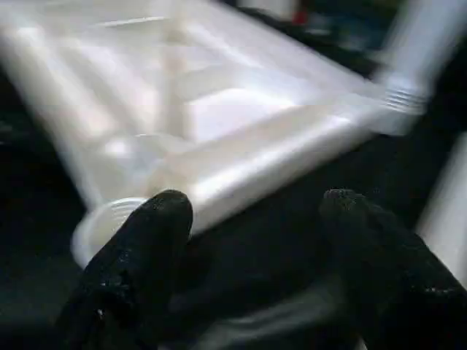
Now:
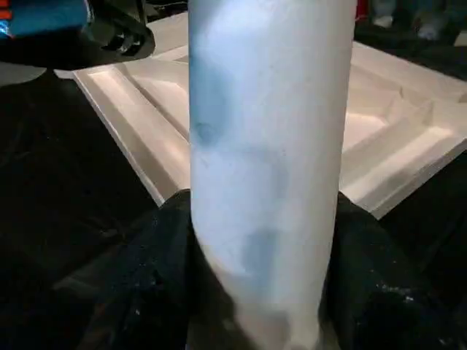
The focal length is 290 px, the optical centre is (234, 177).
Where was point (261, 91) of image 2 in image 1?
out of view
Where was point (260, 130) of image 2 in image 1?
out of view
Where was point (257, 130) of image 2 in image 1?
out of view
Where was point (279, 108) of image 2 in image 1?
out of view
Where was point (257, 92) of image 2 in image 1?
out of view
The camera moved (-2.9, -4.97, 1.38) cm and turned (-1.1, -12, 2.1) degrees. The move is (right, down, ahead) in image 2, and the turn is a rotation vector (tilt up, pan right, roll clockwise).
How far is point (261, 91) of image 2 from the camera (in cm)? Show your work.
In image 1: out of view, so can't triangulate
Estimated depth: about 6.7 cm
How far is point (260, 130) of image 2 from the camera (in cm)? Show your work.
In image 1: out of view, so can't triangulate
Estimated depth: about 6.9 cm
